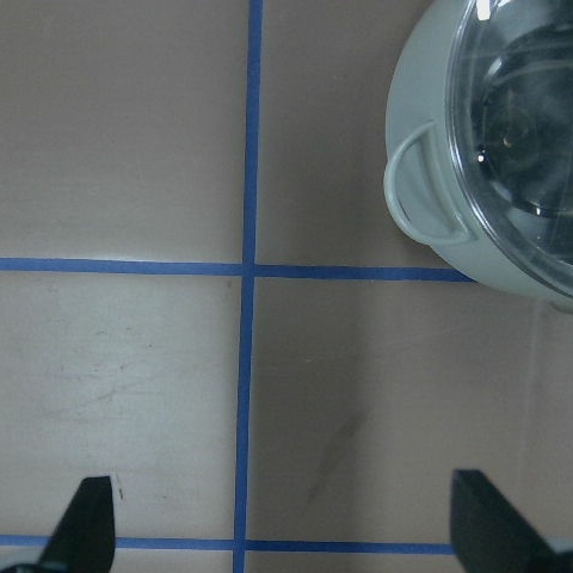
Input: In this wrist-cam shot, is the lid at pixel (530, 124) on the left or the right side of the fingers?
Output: right
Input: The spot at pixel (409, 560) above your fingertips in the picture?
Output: no
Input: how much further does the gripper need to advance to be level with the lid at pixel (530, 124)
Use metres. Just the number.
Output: 0.237
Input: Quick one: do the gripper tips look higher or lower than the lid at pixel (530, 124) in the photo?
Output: lower
